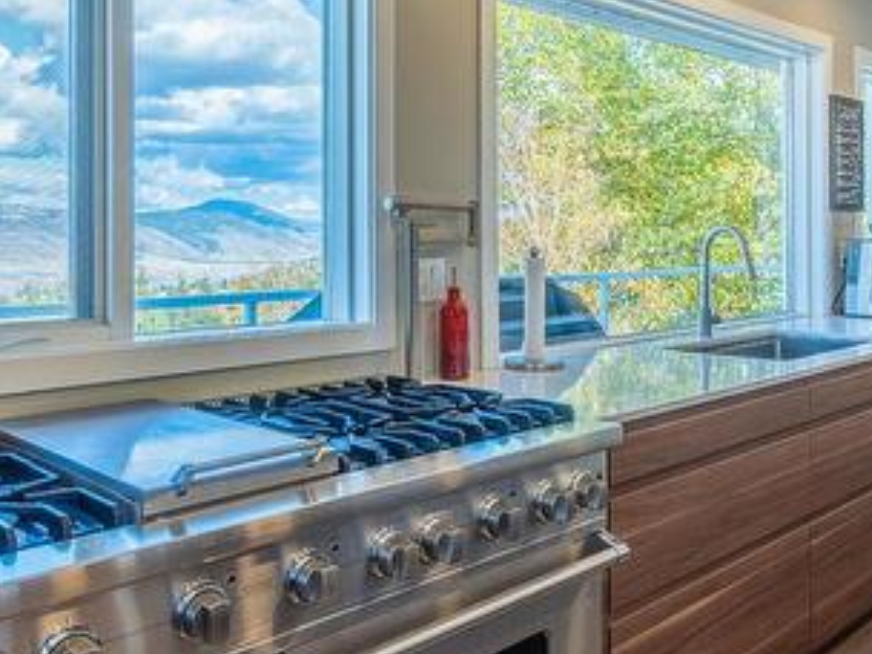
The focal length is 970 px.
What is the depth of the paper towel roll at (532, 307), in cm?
255.3
